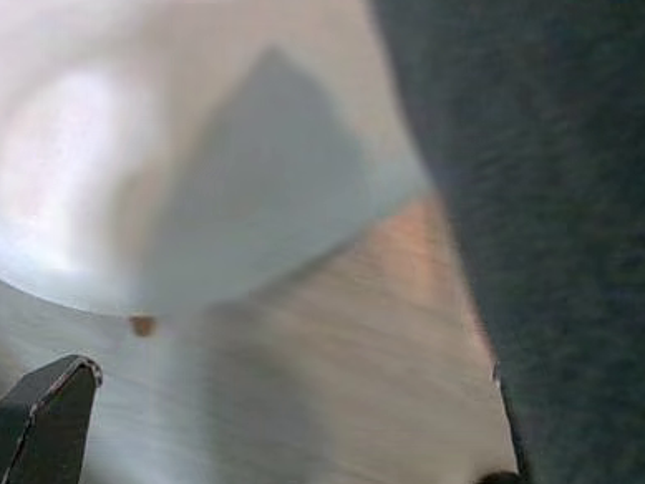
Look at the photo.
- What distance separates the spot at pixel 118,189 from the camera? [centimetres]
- 27.4 cm
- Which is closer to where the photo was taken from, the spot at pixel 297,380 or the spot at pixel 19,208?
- the spot at pixel 19,208
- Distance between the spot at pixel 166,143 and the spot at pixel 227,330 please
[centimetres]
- 38.7 cm
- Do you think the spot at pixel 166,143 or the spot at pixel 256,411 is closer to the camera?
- the spot at pixel 166,143
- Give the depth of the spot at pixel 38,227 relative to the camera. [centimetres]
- 26.2 cm
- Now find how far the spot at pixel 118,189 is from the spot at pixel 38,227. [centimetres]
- 3.5 cm
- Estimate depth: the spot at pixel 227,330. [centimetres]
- 64.3 cm
